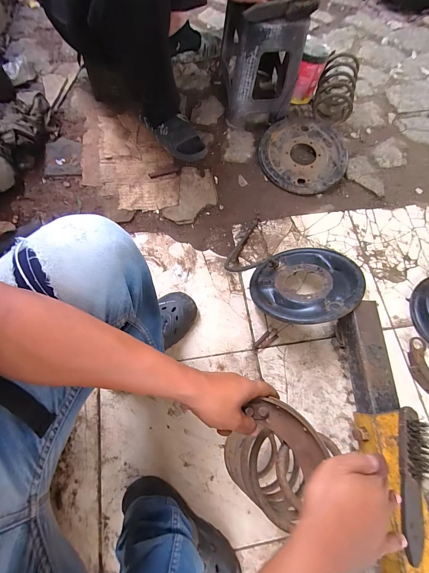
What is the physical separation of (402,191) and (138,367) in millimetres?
1034

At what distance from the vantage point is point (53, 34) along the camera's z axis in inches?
40.27

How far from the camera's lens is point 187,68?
107.2cm

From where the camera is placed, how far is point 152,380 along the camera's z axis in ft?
0.943

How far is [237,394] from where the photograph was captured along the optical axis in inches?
12.84

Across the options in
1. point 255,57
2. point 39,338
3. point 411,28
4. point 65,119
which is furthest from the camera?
point 411,28

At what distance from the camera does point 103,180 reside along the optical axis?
84.7cm

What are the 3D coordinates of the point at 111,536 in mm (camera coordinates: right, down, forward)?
(-217, 525, 561)

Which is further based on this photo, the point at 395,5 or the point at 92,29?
the point at 395,5

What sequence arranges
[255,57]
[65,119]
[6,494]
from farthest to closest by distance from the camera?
[65,119] → [255,57] → [6,494]

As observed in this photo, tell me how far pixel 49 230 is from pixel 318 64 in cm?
104.5

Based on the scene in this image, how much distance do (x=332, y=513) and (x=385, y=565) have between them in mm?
407

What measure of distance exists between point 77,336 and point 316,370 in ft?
2.063

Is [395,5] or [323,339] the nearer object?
[323,339]

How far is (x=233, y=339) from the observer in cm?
72.3

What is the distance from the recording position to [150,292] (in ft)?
1.499

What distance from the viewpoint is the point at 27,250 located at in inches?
10.86

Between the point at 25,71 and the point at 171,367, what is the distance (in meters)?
1.192

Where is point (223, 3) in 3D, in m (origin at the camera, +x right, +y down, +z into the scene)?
(0.040, -1.259, 1.190)

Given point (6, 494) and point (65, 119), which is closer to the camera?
point (6, 494)

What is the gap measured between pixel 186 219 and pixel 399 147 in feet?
2.730

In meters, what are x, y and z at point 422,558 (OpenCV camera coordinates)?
(0.334, 0.437, 0.429)

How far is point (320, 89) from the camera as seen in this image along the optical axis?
95.8 cm
